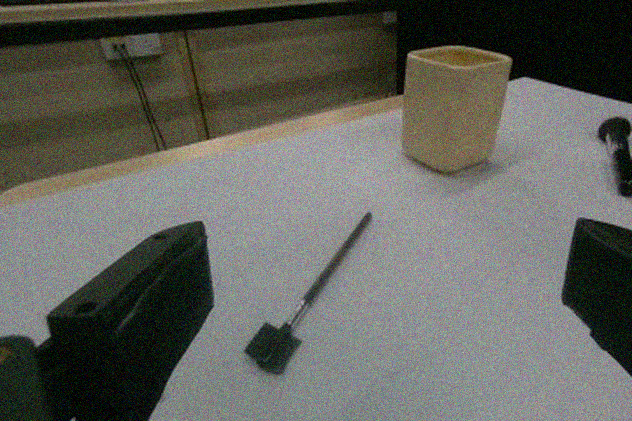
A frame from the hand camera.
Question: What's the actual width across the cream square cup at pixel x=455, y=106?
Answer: 9.8 centimeters

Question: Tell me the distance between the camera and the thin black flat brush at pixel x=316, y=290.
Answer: The thin black flat brush at pixel x=316, y=290 sits about 25.8 centimeters away.

